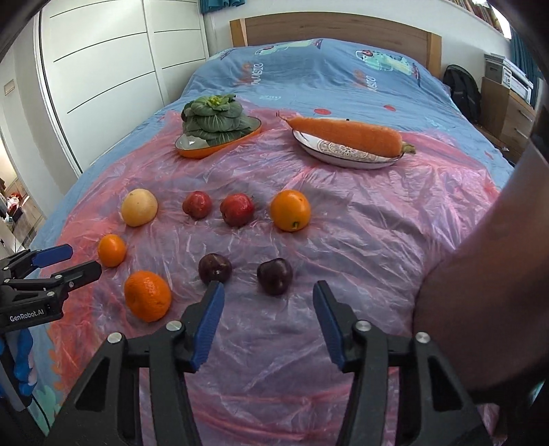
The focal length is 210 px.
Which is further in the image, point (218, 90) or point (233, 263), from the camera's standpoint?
point (218, 90)

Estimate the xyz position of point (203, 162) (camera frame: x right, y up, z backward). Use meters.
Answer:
(-0.098, 0.102, -0.299)

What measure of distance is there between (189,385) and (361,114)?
581 mm

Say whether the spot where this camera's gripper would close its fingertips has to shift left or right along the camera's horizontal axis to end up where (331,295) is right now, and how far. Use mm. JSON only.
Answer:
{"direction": "right", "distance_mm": 30}

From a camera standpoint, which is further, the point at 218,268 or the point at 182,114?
the point at 182,114

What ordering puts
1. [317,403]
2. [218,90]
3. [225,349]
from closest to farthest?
[317,403]
[225,349]
[218,90]

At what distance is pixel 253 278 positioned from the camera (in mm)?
173

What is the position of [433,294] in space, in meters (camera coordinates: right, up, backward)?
(0.131, -0.051, -0.124)

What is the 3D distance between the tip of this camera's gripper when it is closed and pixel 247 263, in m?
0.057

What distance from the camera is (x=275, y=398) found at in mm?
109

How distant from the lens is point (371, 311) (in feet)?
0.461

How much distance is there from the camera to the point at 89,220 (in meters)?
0.230

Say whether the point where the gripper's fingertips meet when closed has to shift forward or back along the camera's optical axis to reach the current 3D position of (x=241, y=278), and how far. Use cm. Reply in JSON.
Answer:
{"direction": "forward", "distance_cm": 4.5}

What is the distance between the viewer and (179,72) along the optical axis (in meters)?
1.074

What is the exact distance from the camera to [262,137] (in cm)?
32.0

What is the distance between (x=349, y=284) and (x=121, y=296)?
216 millimetres

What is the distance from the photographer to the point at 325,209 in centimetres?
21.0

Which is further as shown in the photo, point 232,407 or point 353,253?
point 353,253

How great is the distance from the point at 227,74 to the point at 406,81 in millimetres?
897

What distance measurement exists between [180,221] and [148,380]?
6.86 inches

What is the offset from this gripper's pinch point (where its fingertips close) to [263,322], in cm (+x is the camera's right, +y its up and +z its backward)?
(-0.4, -3.2, -1.7)

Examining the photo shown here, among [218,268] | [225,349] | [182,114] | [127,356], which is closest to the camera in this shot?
[127,356]

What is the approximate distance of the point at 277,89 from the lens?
0.661 m

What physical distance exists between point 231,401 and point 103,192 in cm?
38.6

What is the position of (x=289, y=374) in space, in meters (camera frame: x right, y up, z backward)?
(0.015, -0.099, -0.120)

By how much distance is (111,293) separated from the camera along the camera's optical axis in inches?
6.70

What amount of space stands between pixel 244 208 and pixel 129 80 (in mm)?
1201
